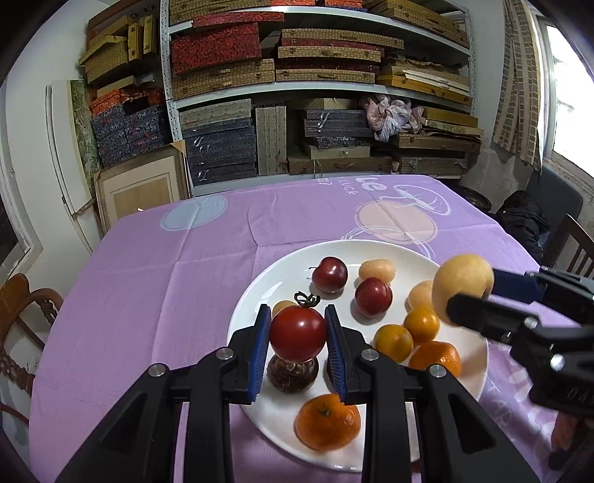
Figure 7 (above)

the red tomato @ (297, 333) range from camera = 10.2 centimeters
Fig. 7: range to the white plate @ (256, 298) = 23.4 centimeters
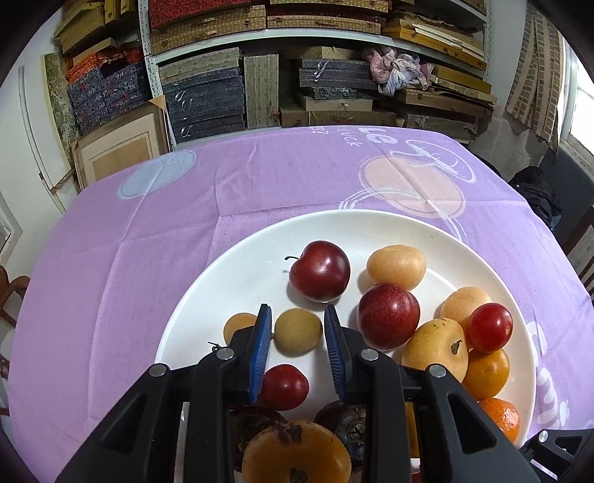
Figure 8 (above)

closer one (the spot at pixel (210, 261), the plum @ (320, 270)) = The plum @ (320, 270)
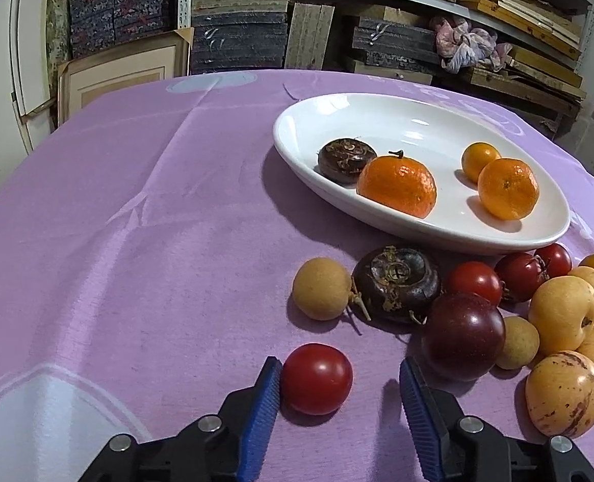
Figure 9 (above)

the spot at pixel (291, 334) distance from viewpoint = 14.1 centimeters
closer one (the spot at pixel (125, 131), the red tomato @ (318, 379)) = The red tomato @ (318, 379)
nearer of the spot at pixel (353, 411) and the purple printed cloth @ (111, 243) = The spot at pixel (353, 411)
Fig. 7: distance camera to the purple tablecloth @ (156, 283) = 29.8 centimeters
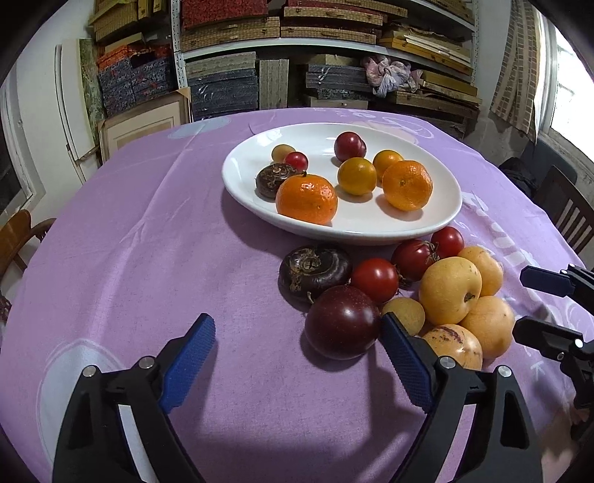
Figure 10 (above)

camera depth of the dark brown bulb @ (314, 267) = 14.4 centimeters
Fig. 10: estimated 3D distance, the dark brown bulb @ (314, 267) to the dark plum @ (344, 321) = 4.6 centimeters
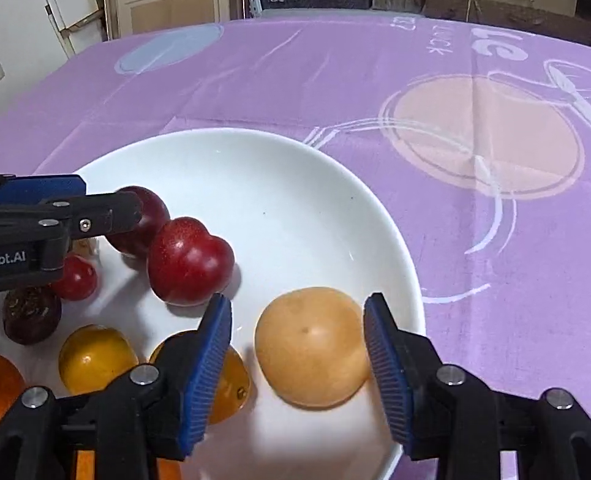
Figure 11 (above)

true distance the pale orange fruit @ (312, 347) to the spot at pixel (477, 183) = 15.7 centimeters
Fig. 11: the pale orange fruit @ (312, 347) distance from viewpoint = 12.8 centimeters
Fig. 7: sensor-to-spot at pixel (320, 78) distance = 90.6 centimeters
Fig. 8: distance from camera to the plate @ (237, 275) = 15.5 centimeters
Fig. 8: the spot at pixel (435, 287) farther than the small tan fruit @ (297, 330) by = 3.7 centimeters
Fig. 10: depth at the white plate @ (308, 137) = 30.2 centimeters
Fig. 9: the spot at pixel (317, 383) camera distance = 10.1 centimeters
